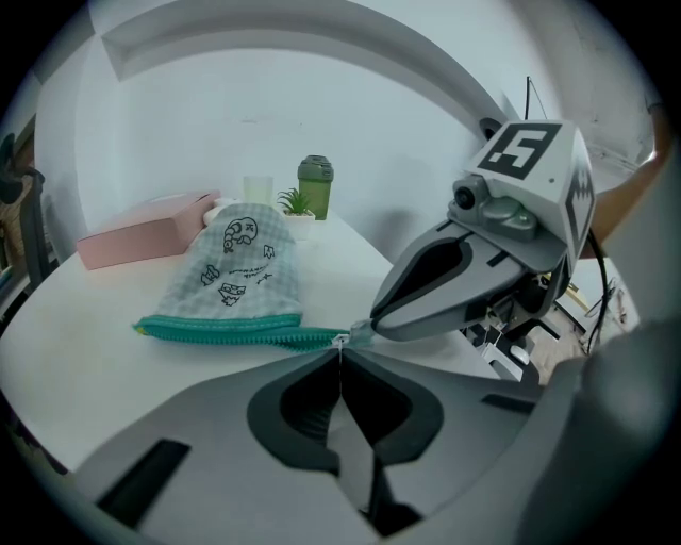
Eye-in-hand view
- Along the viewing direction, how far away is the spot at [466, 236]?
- 4.1 in
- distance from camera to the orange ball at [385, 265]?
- No orange ball visible
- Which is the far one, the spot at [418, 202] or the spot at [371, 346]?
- The spot at [418, 202]
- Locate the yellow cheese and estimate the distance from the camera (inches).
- Not in frame
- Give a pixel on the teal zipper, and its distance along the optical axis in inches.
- [246, 333], 3.8 in
